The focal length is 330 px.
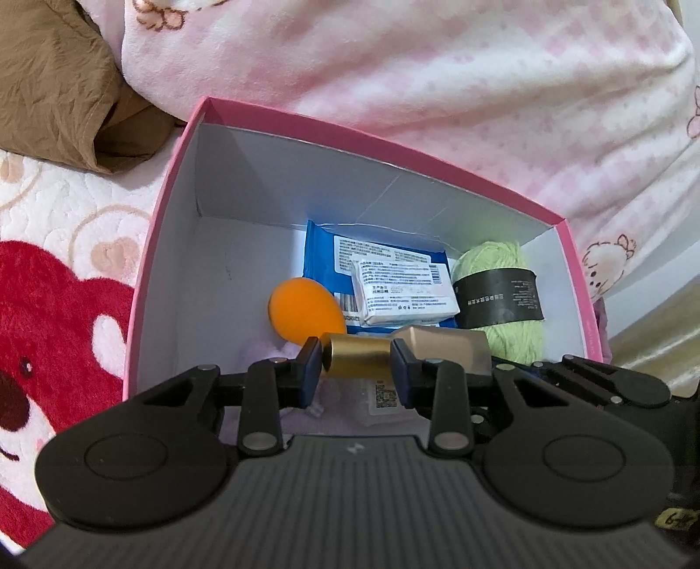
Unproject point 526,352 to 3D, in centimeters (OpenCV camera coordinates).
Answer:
(13.0, 6.1, 21.6)

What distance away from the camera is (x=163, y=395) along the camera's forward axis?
0.241ft

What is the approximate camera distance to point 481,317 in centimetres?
23.1

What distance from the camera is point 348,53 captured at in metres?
0.170

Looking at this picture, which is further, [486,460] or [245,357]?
[245,357]

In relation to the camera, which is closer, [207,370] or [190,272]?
[207,370]

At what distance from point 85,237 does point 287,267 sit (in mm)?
151

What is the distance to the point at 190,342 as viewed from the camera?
18.0 cm

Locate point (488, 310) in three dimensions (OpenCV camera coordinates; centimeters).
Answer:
(10.0, 2.9, 22.8)

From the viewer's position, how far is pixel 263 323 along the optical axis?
206 millimetres

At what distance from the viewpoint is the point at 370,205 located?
21.9 centimetres

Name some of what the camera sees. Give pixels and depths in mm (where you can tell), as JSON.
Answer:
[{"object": "blue wipes pack", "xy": [323, 244], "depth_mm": 226}, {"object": "orange makeup sponge", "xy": [303, 317], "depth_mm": 179}, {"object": "bear-print fleece blanket", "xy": [57, 272]}, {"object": "frosted beige cosmetic bottle", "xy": [446, 350]}, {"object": "brown pillow", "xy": [52, 83]}, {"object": "open pink box", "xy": [145, 280], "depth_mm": 93}]

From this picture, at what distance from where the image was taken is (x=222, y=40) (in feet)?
0.477

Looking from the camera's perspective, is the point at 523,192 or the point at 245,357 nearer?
the point at 245,357

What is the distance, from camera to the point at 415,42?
169mm

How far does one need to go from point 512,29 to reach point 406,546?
0.261 m

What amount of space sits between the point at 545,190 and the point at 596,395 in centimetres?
18.9

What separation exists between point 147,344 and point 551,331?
28.2 centimetres
